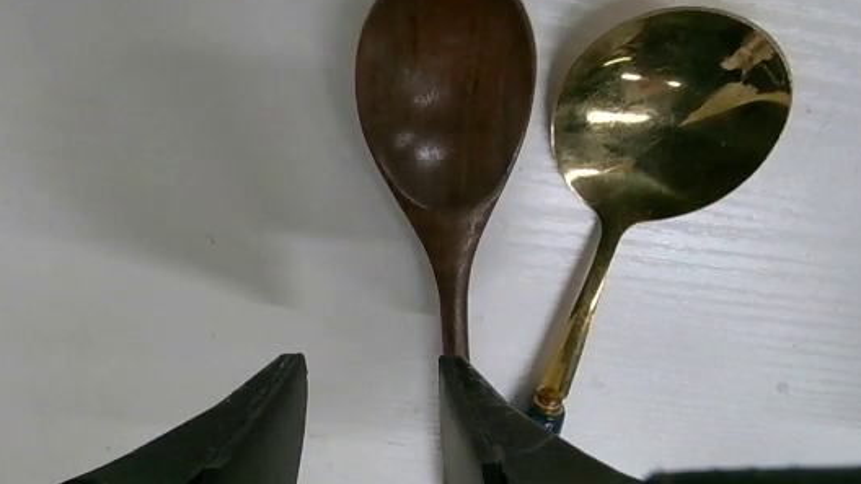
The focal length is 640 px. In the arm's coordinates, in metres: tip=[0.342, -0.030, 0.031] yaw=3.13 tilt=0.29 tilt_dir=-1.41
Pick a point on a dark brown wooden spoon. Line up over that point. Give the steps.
Dark brown wooden spoon: pixel (447, 52)
Going straight down, the gripper lands at: (373, 327)
Offset right in the image: about 0.016 m
Offset up in the image: about 0.071 m
Image right, in the arm's axes = (cos(yaw), sin(yaw)) = (cos(3.13), sin(3.13)) = (-1.000, 0.012)
Image up, in the arm's axes = (-sin(yaw), cos(yaw)) = (-0.012, -1.000)
Move = offset right * image right + offset up * image up = 0.016 * (-1.000, 0.012) + 0.071 * (-0.012, -1.000) = (-0.017, -0.071) m
Target = tip + move = (0.342, -0.030) + (-0.017, -0.071) = (0.325, -0.101) m
Distance to move = sqrt((-0.017)^2 + (-0.071)^2) = 0.073 m
Already lined up (within 0.02 m)? 0.073 >= 0.02, so no
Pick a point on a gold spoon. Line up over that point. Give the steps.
Gold spoon: pixel (672, 110)
Going straight down, the gripper lands at: (373, 327)
Offset right in the image: about 0.058 m
Offset up in the image: about 0.060 m
Image right, in the arm's axes = (cos(yaw), sin(yaw)) = (cos(3.13), sin(3.13)) = (-1.000, 0.012)
Image up, in the arm's axes = (-sin(yaw), cos(yaw)) = (-0.012, -1.000)
Move = offset right * image right + offset up * image up = 0.058 * (-1.000, 0.012) + 0.060 * (-0.012, -1.000) = (-0.059, -0.059) m
Target = tip + move = (0.342, -0.030) + (-0.059, -0.059) = (0.283, -0.089) m
Distance to move = sqrt((-0.059)^2 + (-0.059)^2) = 0.083 m
Already lined up (within 0.02 m)? 0.083 >= 0.02, so no
